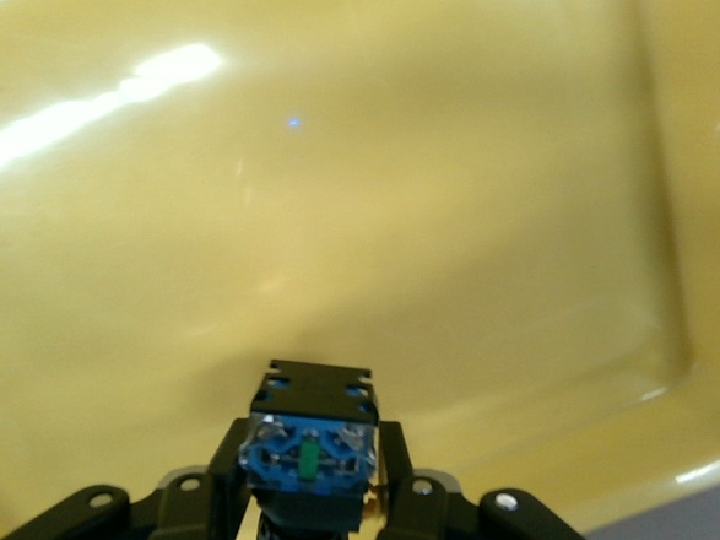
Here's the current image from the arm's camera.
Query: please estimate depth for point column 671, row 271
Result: about 18.1 cm
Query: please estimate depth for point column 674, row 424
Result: about 19.3 cm
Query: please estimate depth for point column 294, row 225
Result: about 16.3 cm
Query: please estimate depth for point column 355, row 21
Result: about 14.4 cm
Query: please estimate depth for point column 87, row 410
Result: about 17.8 cm
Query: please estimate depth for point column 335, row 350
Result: about 18.0 cm
